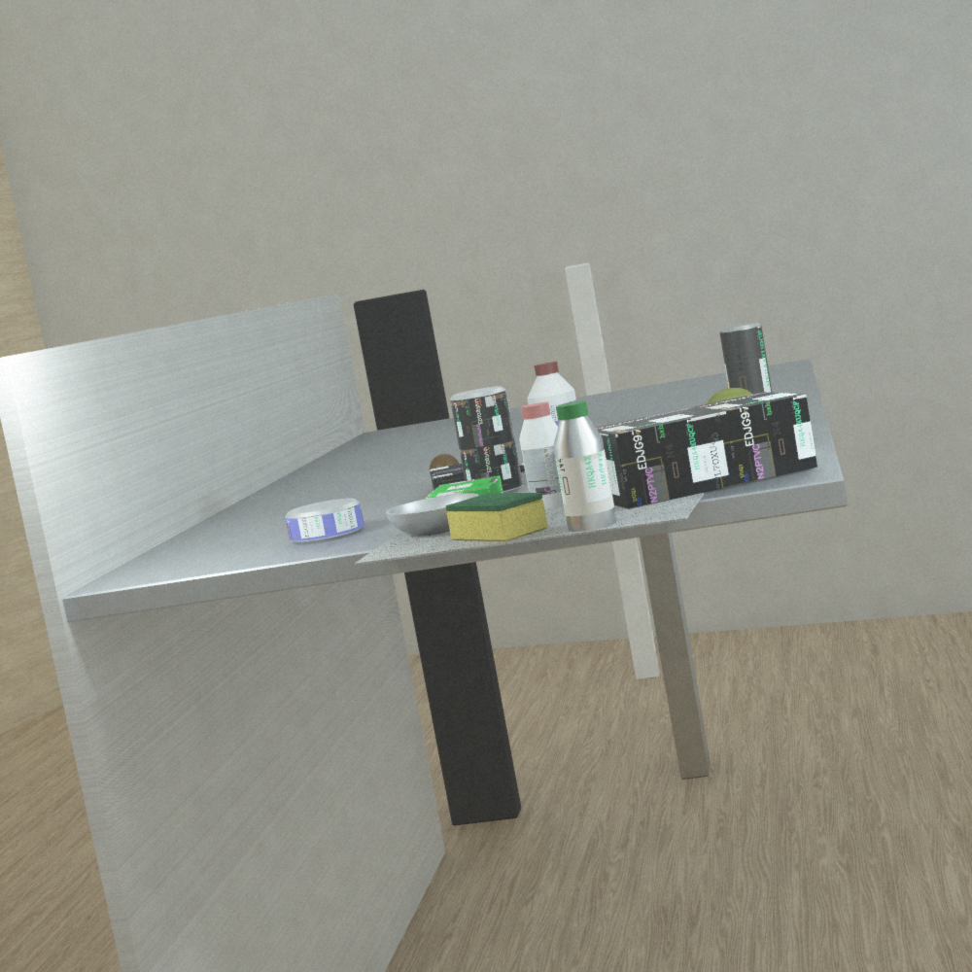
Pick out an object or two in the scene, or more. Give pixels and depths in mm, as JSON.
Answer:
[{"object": "box", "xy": [708, 447], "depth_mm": 1718}, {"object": "can", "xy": [486, 436], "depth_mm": 1957}]

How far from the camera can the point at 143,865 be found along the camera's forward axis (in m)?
1.91

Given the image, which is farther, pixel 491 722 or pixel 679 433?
pixel 491 722

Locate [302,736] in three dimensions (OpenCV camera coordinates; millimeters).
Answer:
(-273, 373, 2540)

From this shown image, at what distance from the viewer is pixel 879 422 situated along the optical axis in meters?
4.37

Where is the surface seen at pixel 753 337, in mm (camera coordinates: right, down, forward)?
(334, -185, 2125)

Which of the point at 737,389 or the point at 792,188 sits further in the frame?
the point at 792,188

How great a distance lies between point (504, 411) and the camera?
196.8 cm

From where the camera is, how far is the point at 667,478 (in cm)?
171.0

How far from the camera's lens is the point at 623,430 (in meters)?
1.72

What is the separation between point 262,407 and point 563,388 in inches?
24.27

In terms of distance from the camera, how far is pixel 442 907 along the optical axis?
3.00 meters

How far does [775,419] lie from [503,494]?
0.29 meters

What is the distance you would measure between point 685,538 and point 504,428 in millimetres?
2730

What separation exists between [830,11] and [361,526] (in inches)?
110.68

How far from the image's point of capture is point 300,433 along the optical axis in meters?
2.77

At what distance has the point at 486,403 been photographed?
1953 millimetres

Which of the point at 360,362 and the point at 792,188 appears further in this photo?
the point at 360,362
